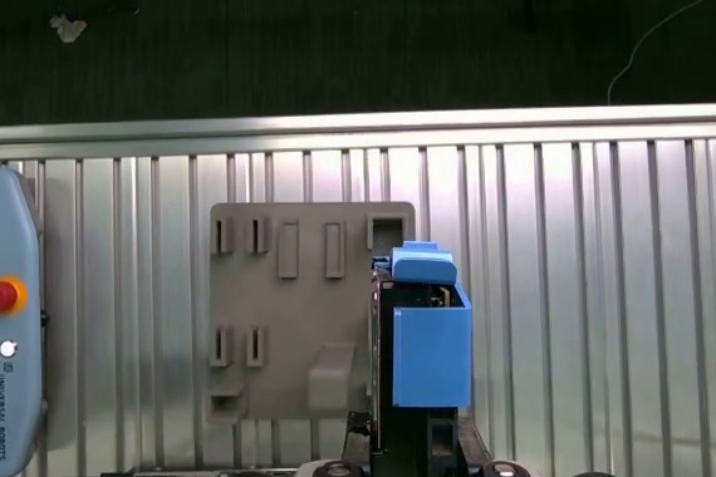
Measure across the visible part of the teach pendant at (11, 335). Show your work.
Real size ≈ 28.8 cm
Edges: (11, 170), (11, 476)
Size in pixels = 476 − 170 = 306 px
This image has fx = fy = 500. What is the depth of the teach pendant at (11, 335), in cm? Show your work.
Depth = focal length × real size / size in pixels = 500 × 28.8 / 306 = 47.1 cm
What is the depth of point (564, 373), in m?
0.506
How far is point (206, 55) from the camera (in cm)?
132.3
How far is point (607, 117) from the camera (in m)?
0.512
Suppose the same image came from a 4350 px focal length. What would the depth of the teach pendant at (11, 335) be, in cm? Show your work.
Depth = focal length × real size / size in pixels = 4350 × 28.8 / 306 = 409.4 cm
